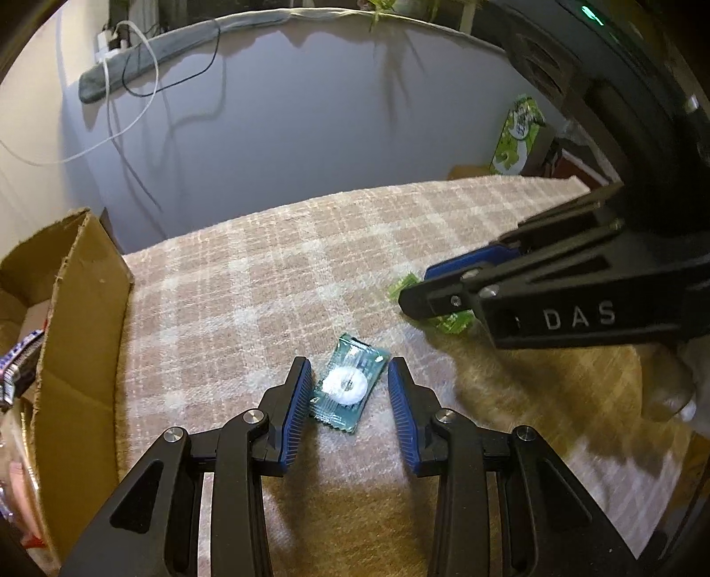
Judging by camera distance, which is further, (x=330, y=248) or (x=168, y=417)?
(x=330, y=248)

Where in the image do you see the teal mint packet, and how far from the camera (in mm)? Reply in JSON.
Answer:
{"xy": [349, 384], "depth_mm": 118}

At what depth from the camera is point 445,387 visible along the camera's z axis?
0.409 ft

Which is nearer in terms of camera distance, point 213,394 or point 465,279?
point 465,279

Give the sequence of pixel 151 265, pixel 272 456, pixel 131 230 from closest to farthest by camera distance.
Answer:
pixel 272 456, pixel 151 265, pixel 131 230

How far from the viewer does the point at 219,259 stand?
0.16 m

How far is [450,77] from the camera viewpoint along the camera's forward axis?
1.606ft

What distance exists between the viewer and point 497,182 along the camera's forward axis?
0.25m

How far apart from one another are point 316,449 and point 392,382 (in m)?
0.04

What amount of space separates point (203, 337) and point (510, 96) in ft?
3.14

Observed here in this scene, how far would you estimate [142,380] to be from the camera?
111 mm

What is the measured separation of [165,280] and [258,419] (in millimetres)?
128

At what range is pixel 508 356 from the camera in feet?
0.44

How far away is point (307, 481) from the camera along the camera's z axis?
96 mm

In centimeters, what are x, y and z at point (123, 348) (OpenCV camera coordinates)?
(-13.5, 3.3, 11.9)

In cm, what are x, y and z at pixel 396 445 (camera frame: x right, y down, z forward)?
(2.1, 6.8, 10.8)

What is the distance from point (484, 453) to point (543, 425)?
0.09 meters

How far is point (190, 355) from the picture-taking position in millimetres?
123
